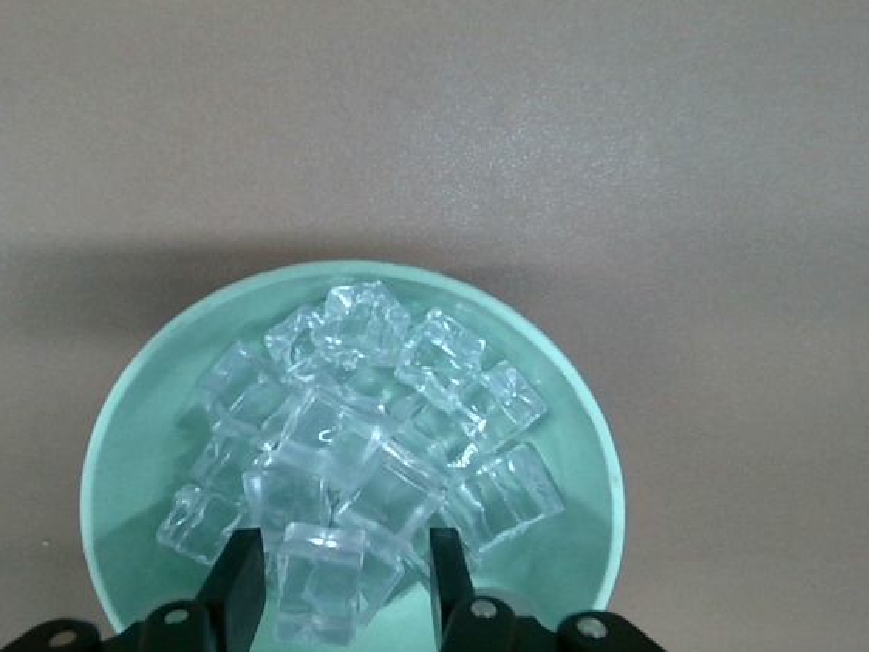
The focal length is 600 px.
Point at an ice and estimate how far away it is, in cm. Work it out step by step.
Location: (320, 560)
Edge pixels: (310, 642), (324, 527)
Span in pixels = sqrt((324 - 310)^2 + (642 - 527)^2) = 116 px
Real span: about 3.1 cm
Depth = focal length * real span / span in pixels = 600 * 3.1 / 116 = 16.0 cm
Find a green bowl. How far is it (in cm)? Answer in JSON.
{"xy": [149, 436], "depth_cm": 15.7}
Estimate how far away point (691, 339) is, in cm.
19.0
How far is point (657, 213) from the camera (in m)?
0.183
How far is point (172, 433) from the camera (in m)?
0.163
